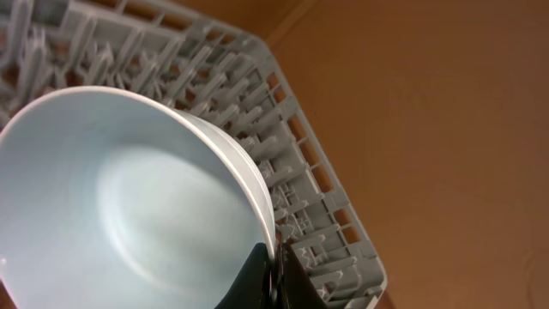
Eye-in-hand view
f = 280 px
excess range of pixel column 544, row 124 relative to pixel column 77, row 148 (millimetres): 313
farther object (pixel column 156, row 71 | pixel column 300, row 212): pixel column 300, row 212
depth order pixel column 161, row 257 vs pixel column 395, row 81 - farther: pixel column 395, row 81
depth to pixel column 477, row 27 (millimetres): 467
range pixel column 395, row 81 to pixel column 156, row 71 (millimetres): 436
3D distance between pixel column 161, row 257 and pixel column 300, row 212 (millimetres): 353
